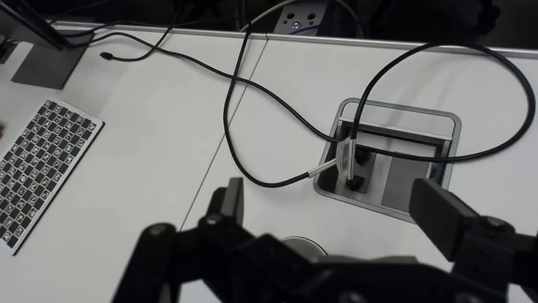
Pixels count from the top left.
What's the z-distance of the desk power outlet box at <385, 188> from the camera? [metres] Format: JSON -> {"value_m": 0.403}
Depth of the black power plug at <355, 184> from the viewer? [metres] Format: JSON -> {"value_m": 0.417}
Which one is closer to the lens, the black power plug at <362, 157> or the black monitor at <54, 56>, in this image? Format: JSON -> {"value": "black power plug"}
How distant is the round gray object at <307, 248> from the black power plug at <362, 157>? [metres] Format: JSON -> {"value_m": 0.171}
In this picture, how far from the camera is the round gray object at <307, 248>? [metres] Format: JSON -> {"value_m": 0.315}
